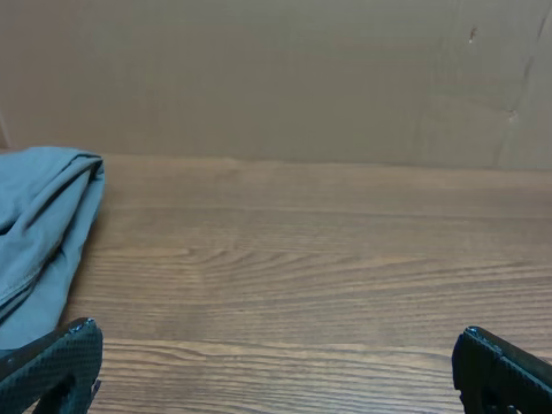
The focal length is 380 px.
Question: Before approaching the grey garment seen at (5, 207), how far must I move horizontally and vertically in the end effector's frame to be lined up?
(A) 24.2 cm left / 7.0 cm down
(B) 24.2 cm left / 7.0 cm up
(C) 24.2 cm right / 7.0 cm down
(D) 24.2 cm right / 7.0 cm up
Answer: A

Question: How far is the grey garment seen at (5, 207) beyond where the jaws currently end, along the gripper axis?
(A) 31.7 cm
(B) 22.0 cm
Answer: B

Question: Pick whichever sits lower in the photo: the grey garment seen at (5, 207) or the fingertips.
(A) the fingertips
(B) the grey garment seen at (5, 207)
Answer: A

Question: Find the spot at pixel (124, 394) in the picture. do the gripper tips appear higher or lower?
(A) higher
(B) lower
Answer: A

